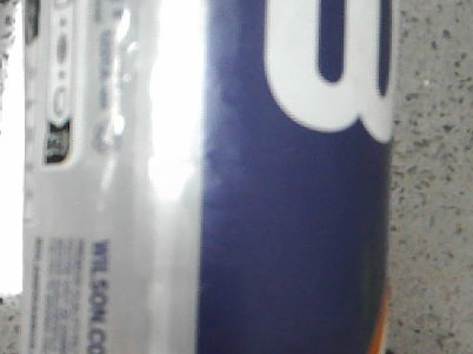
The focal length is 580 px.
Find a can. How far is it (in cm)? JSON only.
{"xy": [210, 133], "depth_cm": 7.6}
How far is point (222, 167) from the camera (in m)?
0.076
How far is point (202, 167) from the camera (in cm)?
7.6
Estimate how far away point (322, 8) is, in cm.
7.8
